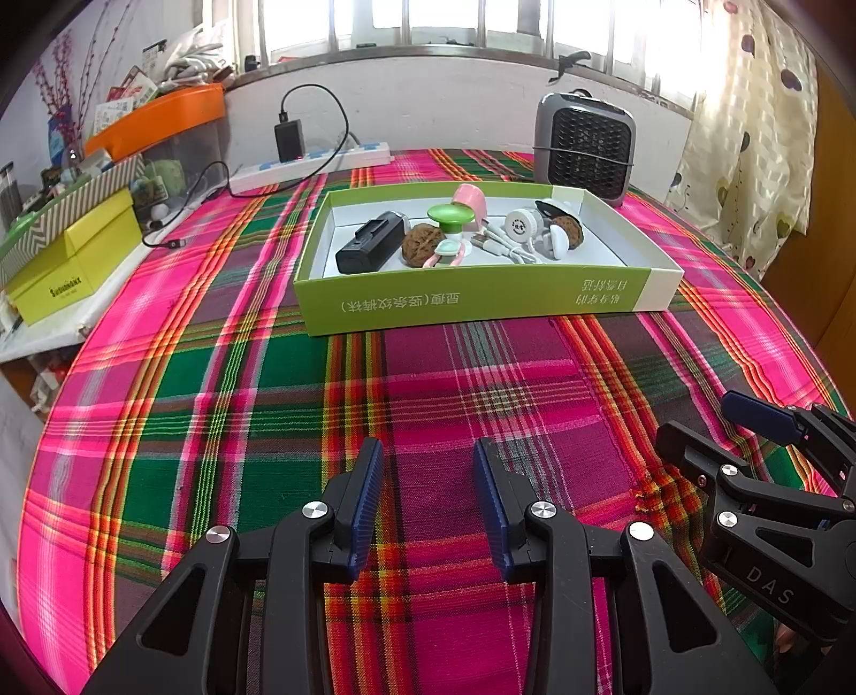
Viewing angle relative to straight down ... 44 degrees
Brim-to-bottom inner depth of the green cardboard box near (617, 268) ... 3.4 cm
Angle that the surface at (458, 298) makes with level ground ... 89 degrees
